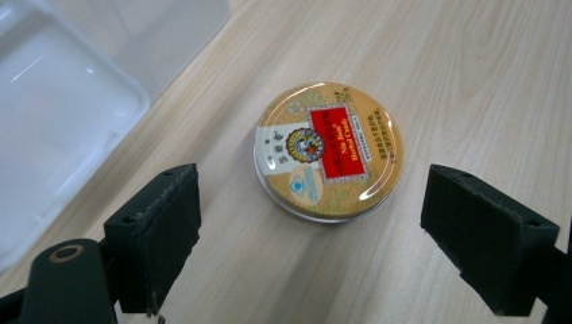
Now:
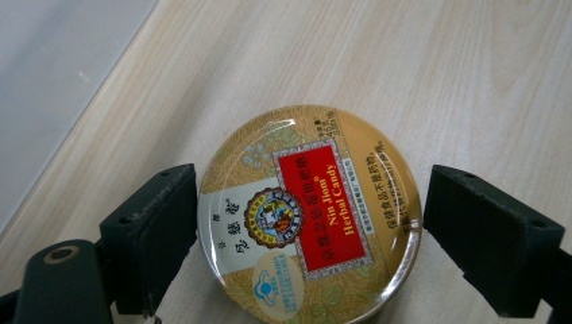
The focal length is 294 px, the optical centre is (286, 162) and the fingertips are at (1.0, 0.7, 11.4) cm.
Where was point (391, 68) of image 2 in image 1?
[389, 75]
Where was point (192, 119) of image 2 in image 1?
[246, 95]
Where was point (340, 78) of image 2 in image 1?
[352, 79]
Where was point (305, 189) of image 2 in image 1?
[327, 131]
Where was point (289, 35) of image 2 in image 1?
[317, 49]
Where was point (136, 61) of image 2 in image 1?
[209, 56]
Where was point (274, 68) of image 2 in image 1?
[306, 68]
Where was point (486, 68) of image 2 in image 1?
[455, 81]
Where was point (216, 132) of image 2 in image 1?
[263, 103]
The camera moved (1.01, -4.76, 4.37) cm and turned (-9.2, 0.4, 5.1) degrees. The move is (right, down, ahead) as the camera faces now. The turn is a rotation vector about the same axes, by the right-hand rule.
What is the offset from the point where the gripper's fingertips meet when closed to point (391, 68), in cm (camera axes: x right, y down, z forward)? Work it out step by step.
In image 1: (389, 75)
Lens distortion: small
With the camera's turn undone = (389, 75) rotated by (9.2, -0.4, -5.1) degrees = (383, 11)
Disparity in y = 11 - 68 = -57 px
Pixels from centre = 11 - 162 = -151 px
Depth = (focal length * move down - pixels from centre * move ahead) / disparity = (294 * (-4.76) - (-151) * 4.37) / (-57) = (-1399.44 - (-659.87)) / (-57) = -739.57 / (-57) = 13.0 cm
Right of the camera = (x - centre x) * depth / focal length = (391 - 286) * 13.0 / 294 = 4.6 cm
Down from the camera = (y - centre y) * depth / focal length = (68 - 162) * 13.0 / 294 = -4.2 cm
From the fingertips = (right, down, depth) - fingertips = (4.6, -4.2, 13.0) - (1.0, 0.7, 11.4) = (3.6, -4.9, 1.6) cm
Would the fingertips close on that exact spot? no
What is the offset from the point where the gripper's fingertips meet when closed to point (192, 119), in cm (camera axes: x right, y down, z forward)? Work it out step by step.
In image 1: (246, 95)
Lens distortion: small
With the camera's turn undone = (246, 95) rotated by (9.2, -0.4, -5.1) degrees = (234, 47)
Disparity in y = 47 - 119 = -72 px
Pixels from centre = 47 - 162 = -115 px
Depth = (focal length * move down - pixels from centre * move ahead) / disparity = (294 * (-4.76) - (-115) * 4.37) / (-72) = (-1399.44 - (-502.55)) / (-72) = -896.89 / (-72) = 12.5 cm
Right of the camera = (x - centre x) * depth / focal length = (192 - 286) * 12.5 / 294 = -4.0 cm
Down from the camera = (y - centre y) * depth / focal length = (119 - 162) * 12.5 / 294 = -1.8 cm
From the fingertips = (right, down, depth) - fingertips = (-4.0, -1.8, 12.5) - (1.0, 0.7, 11.4) = (-5.0, -2.5, 1.1) cm
Would the fingertips close on that exact spot? no
